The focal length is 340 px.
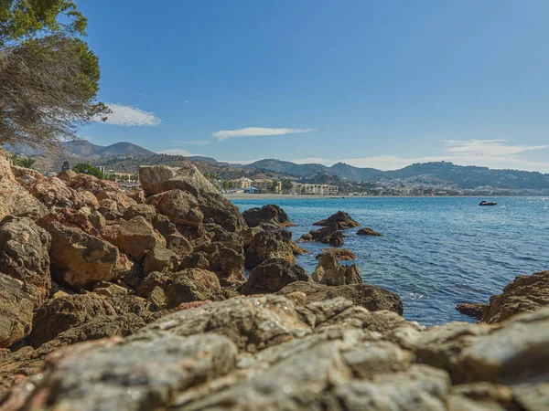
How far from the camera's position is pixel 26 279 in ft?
22.2

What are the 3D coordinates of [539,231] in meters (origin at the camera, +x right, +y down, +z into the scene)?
(28.28, 2.78, 36.03)

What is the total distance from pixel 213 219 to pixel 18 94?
1112 cm

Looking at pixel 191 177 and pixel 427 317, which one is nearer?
pixel 427 317

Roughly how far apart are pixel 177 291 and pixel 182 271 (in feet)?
5.18

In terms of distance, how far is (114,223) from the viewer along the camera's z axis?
39.0 feet

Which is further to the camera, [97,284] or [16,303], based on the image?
[97,284]

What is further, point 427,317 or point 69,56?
point 69,56

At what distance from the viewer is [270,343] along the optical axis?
2.40 meters

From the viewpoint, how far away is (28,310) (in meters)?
5.92

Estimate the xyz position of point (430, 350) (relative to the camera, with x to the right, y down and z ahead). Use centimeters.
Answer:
(99, 92, 215)

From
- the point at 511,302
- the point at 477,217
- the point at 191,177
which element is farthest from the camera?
the point at 477,217

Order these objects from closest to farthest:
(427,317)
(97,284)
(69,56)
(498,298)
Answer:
(498,298)
(97,284)
(427,317)
(69,56)

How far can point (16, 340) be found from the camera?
217 inches

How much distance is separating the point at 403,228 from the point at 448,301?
27.5 m

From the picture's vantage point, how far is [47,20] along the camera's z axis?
14.3m

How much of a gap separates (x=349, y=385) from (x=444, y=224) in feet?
158

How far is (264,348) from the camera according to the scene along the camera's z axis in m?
2.34

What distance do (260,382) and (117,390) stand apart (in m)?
0.65

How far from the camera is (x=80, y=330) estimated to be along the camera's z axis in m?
5.40

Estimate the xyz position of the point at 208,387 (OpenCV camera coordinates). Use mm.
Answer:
(-344, 946, 1749)

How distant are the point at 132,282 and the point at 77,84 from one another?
10.5 meters

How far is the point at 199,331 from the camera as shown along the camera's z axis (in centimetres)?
241
